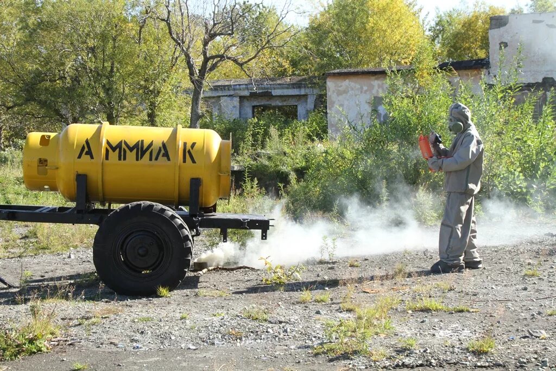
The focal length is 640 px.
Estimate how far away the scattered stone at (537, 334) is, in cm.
543.0
